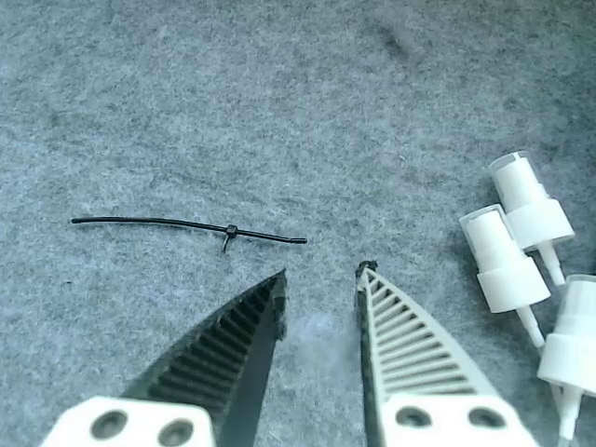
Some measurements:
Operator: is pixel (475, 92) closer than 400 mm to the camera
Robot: Yep.
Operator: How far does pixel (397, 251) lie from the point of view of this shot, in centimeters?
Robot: 18.7 cm.
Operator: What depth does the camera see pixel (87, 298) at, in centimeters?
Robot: 18.8 cm.
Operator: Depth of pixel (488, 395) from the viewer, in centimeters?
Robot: 8.1 cm.
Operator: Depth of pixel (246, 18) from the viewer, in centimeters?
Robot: 23.3 cm.
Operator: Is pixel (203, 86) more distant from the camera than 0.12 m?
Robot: Yep.
